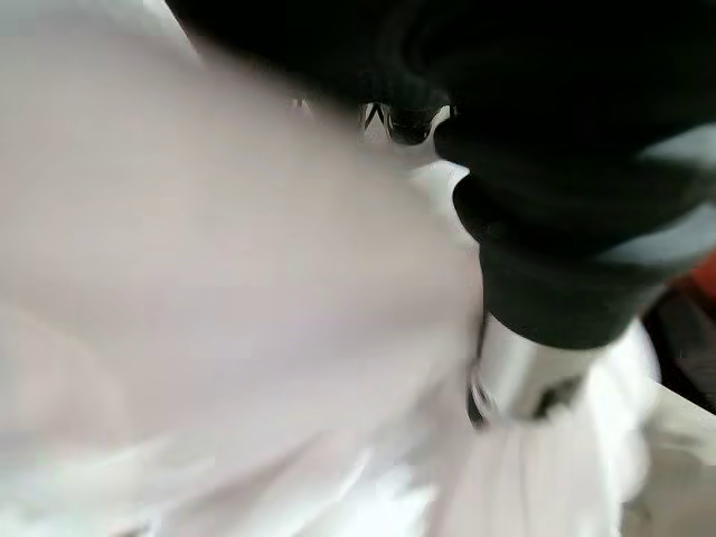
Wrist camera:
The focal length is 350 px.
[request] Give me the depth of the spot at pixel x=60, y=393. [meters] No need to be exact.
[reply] ~0.11 meters
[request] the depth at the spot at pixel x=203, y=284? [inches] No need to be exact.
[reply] ~5 inches
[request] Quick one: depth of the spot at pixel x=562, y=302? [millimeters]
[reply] ~80 millimeters
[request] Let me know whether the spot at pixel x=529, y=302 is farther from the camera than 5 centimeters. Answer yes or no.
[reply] yes
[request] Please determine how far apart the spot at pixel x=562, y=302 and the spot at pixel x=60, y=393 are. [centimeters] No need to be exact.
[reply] ~15 centimeters
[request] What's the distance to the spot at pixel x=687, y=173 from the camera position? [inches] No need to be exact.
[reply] ~3 inches
